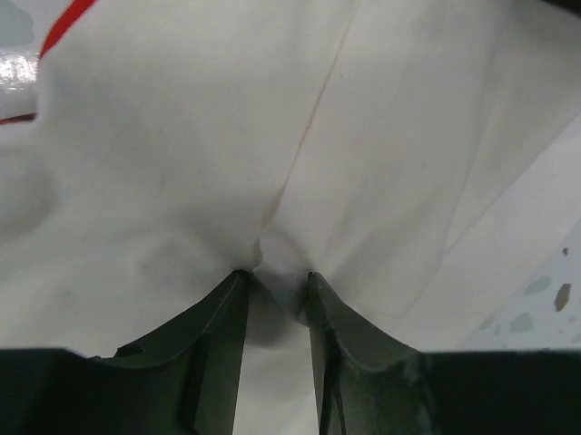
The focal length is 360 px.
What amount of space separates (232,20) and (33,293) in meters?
0.120

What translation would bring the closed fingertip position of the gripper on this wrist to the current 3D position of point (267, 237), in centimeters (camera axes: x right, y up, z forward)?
(-0.4, 1.7, 0.2)

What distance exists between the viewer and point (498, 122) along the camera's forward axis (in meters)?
0.172

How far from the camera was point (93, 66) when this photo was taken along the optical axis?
0.111m

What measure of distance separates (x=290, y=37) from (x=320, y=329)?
10.2cm

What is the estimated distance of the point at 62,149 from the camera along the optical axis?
0.115 meters

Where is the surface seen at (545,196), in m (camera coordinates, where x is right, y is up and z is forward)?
(0.140, 0.014, 0.197)

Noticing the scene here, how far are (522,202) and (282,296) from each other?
14.2cm

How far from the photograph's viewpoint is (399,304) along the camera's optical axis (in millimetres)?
186

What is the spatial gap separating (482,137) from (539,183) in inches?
2.07

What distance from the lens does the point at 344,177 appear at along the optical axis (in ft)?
0.504

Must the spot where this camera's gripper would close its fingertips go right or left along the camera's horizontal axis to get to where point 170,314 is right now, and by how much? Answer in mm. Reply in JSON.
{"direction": "left", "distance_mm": 44}

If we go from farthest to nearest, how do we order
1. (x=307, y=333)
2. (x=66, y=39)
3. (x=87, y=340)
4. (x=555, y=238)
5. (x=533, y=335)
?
1. (x=533, y=335)
2. (x=555, y=238)
3. (x=307, y=333)
4. (x=87, y=340)
5. (x=66, y=39)

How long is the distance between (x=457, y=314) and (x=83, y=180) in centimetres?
20.0

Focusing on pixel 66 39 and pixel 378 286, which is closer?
pixel 66 39

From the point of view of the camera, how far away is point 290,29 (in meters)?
0.127

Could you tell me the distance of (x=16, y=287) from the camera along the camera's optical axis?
0.124 meters

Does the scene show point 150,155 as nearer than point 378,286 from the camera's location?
Yes

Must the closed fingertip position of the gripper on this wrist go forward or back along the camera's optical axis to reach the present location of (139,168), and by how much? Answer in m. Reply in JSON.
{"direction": "back", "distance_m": 0.024}

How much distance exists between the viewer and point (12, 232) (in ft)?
0.388

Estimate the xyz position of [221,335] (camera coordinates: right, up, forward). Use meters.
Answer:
(-0.020, -0.031, 0.095)

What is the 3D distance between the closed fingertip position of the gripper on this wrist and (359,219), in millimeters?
46

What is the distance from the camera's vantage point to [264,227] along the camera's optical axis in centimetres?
14.9

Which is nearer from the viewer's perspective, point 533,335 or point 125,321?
point 125,321

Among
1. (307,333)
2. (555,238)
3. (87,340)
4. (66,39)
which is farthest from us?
(555,238)

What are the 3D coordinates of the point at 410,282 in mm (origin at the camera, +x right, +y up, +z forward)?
(59, -32, 183)

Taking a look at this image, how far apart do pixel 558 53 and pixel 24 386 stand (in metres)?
0.226
